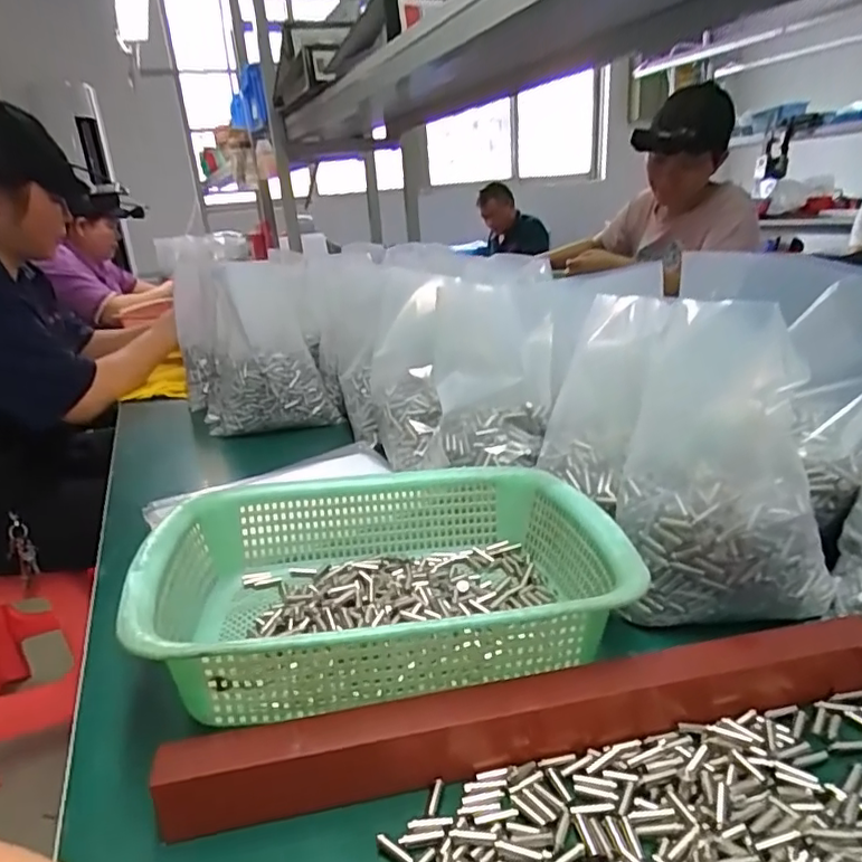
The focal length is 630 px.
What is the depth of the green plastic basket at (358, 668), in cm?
43.4
